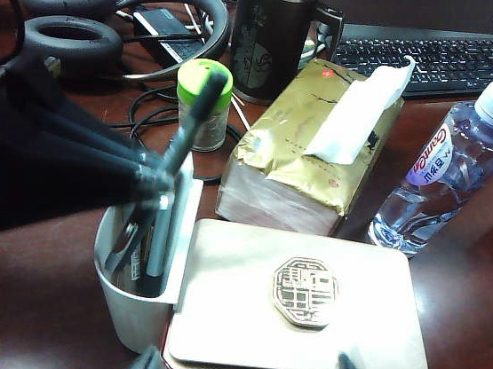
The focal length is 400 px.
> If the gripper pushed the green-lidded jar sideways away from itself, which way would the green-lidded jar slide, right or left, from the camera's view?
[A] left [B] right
A
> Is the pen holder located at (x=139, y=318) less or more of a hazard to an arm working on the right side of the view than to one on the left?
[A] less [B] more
A
